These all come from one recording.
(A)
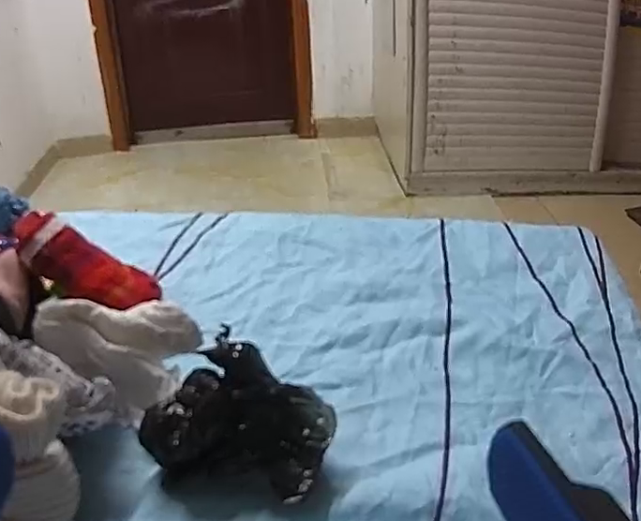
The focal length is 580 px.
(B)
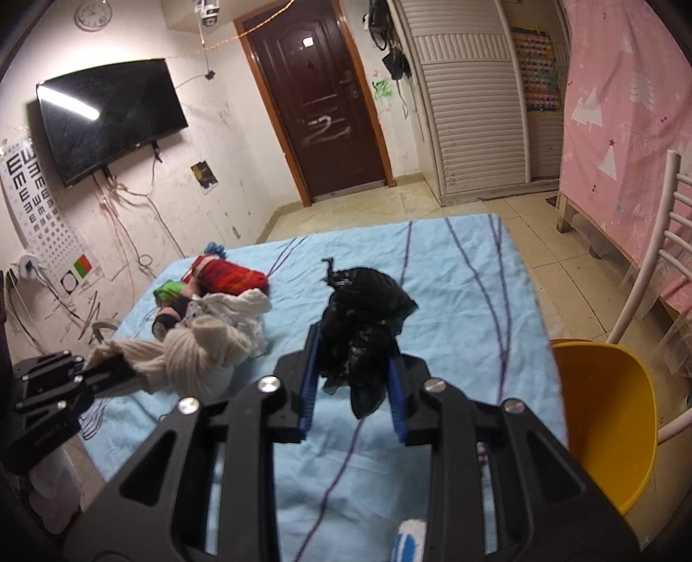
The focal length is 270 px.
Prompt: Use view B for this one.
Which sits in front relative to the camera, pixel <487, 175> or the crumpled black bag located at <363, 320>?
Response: Comparing how far pixel <487, 175> and the crumpled black bag located at <363, 320> are from the camera, the nearer is the crumpled black bag located at <363, 320>.

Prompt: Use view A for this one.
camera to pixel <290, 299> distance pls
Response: The scene depth at pixel <290, 299> is 0.309 metres.

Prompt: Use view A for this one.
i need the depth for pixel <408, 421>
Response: In camera coordinates, pixel <408, 421> has a depth of 0.238 metres.

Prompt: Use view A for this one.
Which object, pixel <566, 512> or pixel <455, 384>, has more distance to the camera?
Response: Out of pixel <566, 512> and pixel <455, 384>, the one further from the camera is pixel <455, 384>.

